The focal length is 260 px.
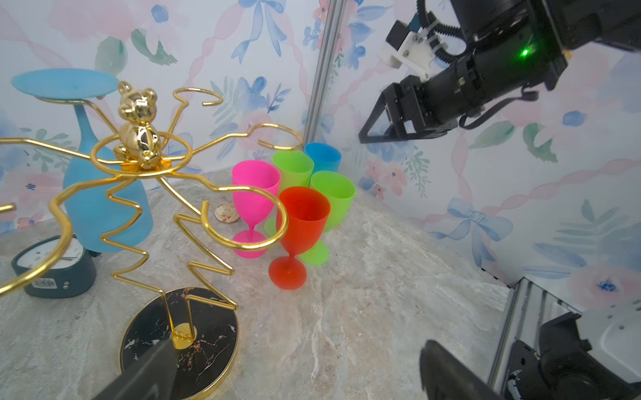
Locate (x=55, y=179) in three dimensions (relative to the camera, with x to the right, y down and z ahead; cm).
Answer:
(-50.5, -3.7, 44.4)

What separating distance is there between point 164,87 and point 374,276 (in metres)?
0.582

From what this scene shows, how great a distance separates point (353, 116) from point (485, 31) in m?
0.577

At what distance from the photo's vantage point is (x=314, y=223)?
0.375m

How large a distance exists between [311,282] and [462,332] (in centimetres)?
29.4

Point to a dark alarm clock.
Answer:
(55, 266)

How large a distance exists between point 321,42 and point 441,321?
0.762 metres

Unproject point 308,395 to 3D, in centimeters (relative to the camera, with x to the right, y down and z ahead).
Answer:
(-1.8, 25.6, 35.0)

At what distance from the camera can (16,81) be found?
193 millimetres

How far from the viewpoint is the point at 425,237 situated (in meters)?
0.695

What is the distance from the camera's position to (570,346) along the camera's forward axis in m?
0.357

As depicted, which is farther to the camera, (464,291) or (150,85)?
(464,291)

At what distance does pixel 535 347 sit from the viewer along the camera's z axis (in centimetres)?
51.4

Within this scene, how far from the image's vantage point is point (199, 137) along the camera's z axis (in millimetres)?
638

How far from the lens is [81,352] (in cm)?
30.9

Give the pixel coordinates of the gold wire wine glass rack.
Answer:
(139, 143)

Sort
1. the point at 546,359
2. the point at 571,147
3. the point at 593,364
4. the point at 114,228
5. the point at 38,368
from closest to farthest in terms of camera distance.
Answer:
the point at 114,228
the point at 38,368
the point at 593,364
the point at 546,359
the point at 571,147

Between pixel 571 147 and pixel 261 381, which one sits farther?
pixel 571 147

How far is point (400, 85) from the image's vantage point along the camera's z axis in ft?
1.089
